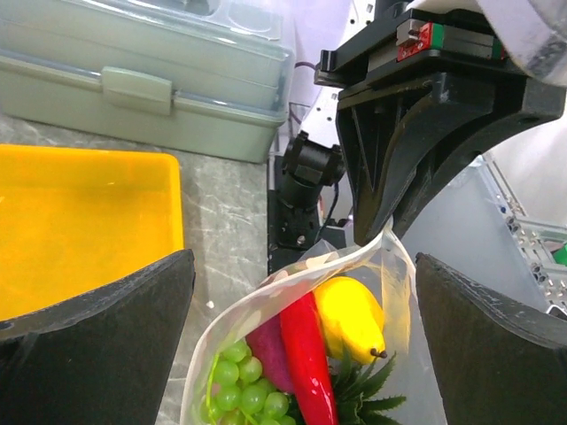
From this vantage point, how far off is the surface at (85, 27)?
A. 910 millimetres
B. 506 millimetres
B. 506 millimetres
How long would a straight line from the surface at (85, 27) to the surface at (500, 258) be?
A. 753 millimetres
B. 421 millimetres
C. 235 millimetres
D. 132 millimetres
A. 753 millimetres
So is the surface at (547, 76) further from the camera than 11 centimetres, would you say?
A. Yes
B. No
B. No
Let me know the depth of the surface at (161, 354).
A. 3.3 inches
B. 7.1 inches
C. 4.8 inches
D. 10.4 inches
C. 4.8 inches
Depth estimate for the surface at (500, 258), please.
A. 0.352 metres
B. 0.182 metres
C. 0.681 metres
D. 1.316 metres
C. 0.681 metres
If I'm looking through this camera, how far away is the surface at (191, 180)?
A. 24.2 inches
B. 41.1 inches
A. 24.2 inches
